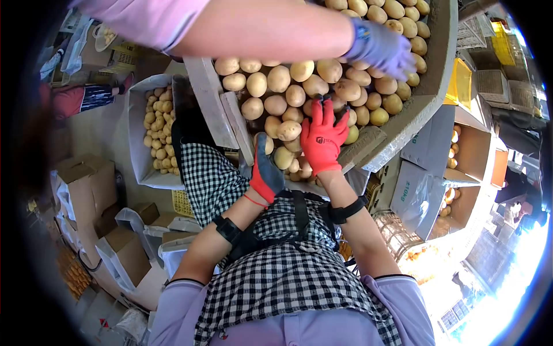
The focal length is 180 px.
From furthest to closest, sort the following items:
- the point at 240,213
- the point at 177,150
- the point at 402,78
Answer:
the point at 177,150 > the point at 240,213 > the point at 402,78

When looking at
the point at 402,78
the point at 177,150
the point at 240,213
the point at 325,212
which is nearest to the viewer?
the point at 402,78

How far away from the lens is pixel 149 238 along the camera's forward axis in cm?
106.9

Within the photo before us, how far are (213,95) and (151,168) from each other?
725 mm

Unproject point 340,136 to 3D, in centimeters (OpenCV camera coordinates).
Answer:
(12.0, -6.4, 36.7)

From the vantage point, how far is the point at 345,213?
1.108ft

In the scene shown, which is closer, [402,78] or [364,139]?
[402,78]

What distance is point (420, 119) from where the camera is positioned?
305 mm

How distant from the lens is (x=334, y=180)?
13.86 inches

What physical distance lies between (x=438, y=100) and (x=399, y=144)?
0.532ft

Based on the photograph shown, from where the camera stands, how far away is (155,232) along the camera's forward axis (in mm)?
1054

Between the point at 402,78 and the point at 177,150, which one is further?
the point at 177,150

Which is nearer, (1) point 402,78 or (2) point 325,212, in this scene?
(1) point 402,78

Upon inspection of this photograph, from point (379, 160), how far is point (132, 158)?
93.9 cm

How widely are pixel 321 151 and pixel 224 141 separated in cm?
19.6

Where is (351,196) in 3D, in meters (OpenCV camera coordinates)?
(0.138, 0.063, 0.350)

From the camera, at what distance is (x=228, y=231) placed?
32.3cm

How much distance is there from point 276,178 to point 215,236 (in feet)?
0.60

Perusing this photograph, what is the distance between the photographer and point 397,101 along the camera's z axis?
341 mm

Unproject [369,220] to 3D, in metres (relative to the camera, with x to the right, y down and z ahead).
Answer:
(0.169, 0.110, 0.318)

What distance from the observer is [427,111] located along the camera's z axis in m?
0.29

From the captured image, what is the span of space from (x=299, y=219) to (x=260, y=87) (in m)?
0.31

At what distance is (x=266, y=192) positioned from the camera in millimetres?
372
